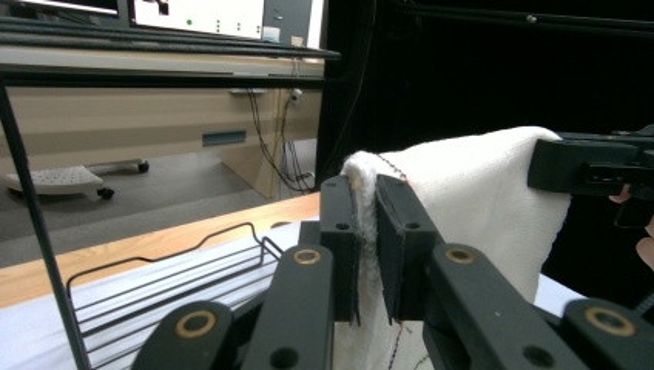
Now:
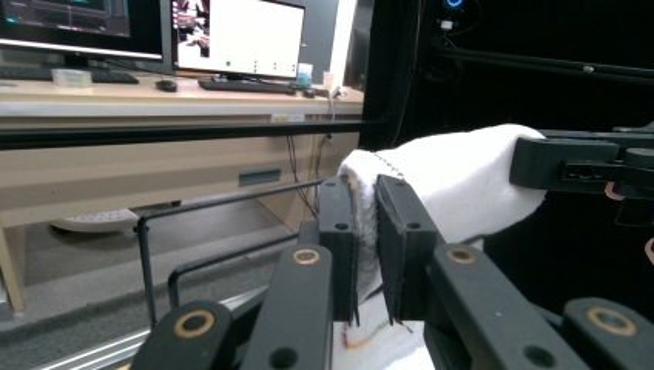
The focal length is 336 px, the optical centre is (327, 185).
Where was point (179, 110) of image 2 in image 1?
[136, 64]
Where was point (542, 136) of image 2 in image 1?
moved
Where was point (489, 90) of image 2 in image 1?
[445, 46]
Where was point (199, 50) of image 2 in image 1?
[158, 6]
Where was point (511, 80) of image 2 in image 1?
[465, 36]
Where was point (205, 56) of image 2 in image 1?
[165, 13]
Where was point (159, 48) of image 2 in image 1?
[114, 3]
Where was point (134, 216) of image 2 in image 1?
[98, 179]
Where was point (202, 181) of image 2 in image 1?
[164, 139]
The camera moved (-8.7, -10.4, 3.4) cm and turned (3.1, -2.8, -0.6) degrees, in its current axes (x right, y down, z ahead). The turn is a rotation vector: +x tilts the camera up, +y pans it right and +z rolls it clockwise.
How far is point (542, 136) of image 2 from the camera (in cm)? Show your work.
Same point in image 1: it moved, so can't triangulate
Estimated depth ≈ 16.2 cm
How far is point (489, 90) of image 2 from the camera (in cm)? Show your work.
Same point in image 1: (445, 46)
Lens distortion: small
Corrected for the turn = (445, 46) rotated by (-3.1, 2.8, 0.6) degrees = (462, 66)
Shift in x = 462 − 489 = -27 px
Pixels from centre = 462 − 327 = 135 px
Depth = (focal length × move right − pixels from centre × move ahead) / shift = (336 × (-8.7) − 135 × 3.4) / (-27) = (-2923.2 − 459) / (-27) = -3382.2 / (-27) = 125.3 cm
